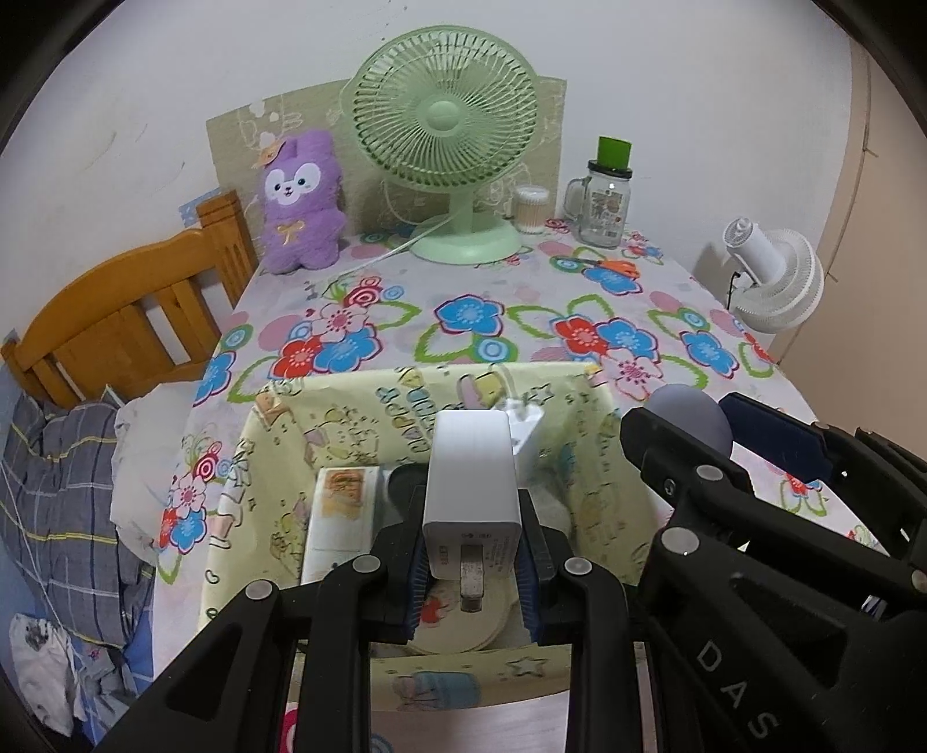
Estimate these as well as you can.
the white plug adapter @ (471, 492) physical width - 0.025 m
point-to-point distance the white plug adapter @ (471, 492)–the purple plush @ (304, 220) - 0.491 m
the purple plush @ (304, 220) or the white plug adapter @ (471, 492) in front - the white plug adapter
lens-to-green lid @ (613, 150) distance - 0.399 m
